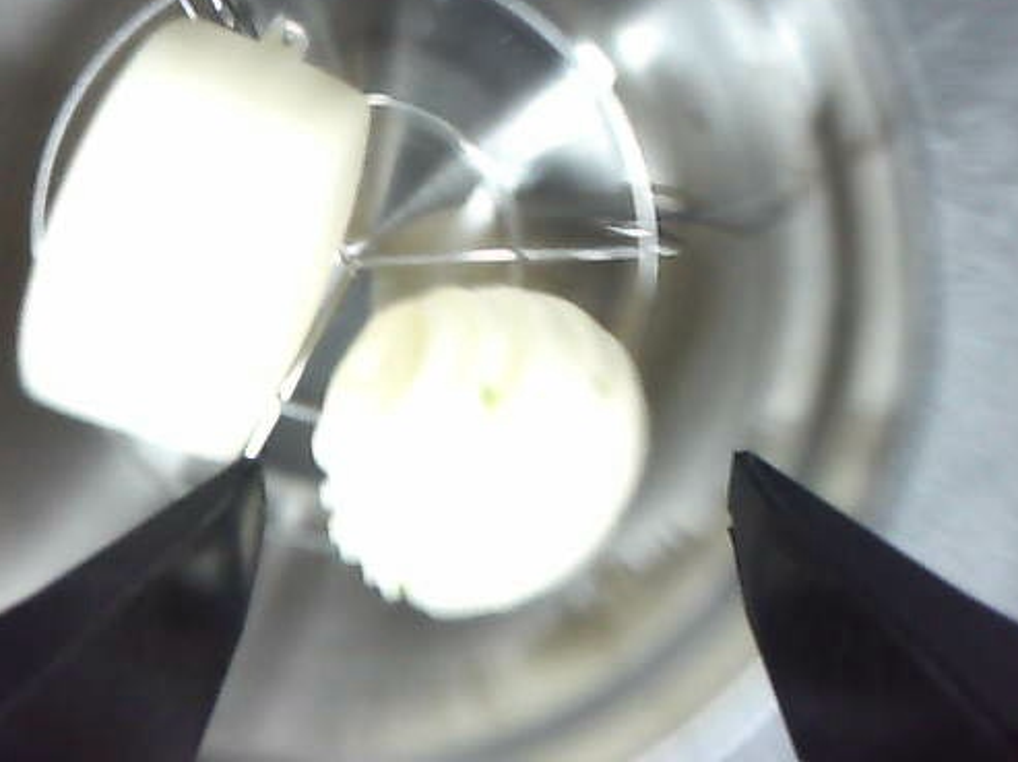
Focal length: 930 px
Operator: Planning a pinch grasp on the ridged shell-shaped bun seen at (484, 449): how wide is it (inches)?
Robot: About 2.1 in, judging by the image.
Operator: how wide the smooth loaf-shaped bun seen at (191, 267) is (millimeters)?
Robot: It measures about 40 mm.
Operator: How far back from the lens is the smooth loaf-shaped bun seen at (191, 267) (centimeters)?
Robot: Approximately 13.2 cm.
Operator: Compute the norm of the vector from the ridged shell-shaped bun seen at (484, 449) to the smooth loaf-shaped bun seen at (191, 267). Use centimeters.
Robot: The distance is about 5.0 cm.
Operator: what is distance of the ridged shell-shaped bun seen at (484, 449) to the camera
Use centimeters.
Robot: Approximately 13.7 cm.
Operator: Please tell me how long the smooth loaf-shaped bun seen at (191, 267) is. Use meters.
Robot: It's about 0.064 m long.
